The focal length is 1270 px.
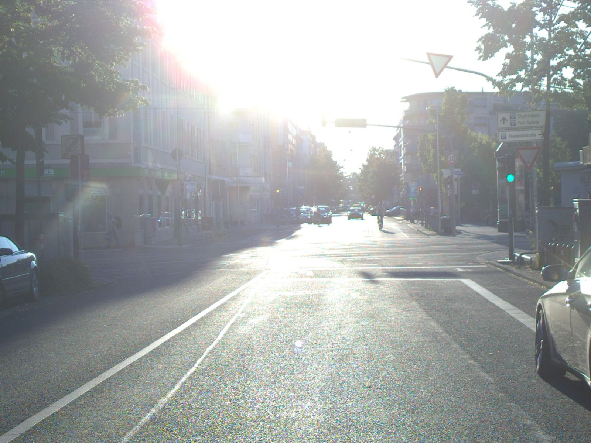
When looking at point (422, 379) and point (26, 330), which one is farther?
point (26, 330)

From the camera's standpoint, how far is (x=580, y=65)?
103ft

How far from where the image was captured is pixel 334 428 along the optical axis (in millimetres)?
8742

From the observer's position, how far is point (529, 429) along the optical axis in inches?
345

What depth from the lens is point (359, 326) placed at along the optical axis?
16701 millimetres

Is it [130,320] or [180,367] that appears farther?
[130,320]

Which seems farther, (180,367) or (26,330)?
(26,330)

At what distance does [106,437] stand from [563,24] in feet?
81.7

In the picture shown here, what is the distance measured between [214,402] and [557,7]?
2331 centimetres

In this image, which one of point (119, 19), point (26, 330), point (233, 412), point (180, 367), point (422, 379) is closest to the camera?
point (233, 412)

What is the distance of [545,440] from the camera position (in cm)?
854

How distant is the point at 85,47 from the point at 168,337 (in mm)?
12843

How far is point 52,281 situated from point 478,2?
1378 centimetres

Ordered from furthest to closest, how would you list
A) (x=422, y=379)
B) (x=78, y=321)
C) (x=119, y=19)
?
(x=119, y=19) → (x=78, y=321) → (x=422, y=379)

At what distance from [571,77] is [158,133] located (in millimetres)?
36002

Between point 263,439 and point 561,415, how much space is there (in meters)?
2.45

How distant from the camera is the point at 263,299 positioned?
21.9m

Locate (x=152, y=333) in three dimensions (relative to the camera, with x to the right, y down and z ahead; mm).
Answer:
(-1820, 1415, 16124)

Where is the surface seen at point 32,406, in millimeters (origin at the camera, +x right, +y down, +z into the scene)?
(-2037, 1423, 9797)

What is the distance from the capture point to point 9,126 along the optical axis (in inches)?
1065

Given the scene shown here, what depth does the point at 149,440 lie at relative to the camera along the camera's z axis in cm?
830

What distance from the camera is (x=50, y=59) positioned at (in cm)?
2593

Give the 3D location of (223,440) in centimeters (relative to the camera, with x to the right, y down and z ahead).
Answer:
(-47, 143, 832)
